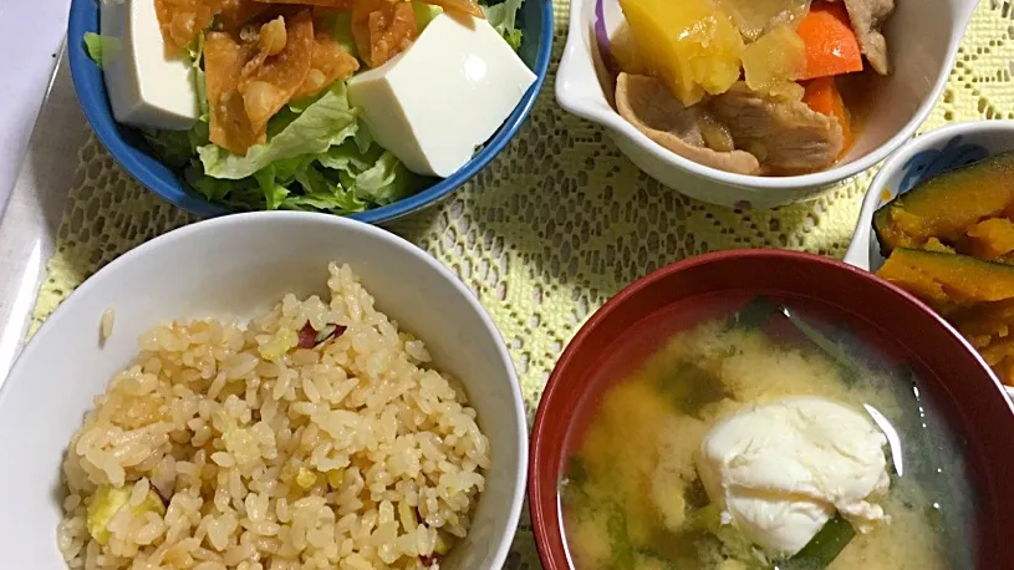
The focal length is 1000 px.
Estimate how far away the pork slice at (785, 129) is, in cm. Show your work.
Endpoints: (709, 109), (843, 143)
Actual size ≈ 3.9 cm
Size in the image = sqrt((843 - 709)^2 + (143 - 109)^2) = 138 px
Depth = focal length * actual size / size in the image = 1000 * 3.9 / 138 = 28.3 cm
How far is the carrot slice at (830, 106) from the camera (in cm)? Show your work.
Endpoints: (814, 79), (842, 153)
Actual size ≈ 2.4 cm
Size in the image = sqrt((842 - 814)^2 + (153 - 79)^2) = 79 px
Depth = focal length * actual size / size in the image = 1000 * 2.4 / 79 = 30.4 cm
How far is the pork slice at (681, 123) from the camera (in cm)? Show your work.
Endpoints: (621, 72), (753, 175)
Actual size ≈ 4.7 cm
Size in the image = sqrt((753 - 621)^2 + (175 - 72)^2) = 167 px
Depth = focal length * actual size / size in the image = 1000 * 4.7 / 167 = 28.1 cm
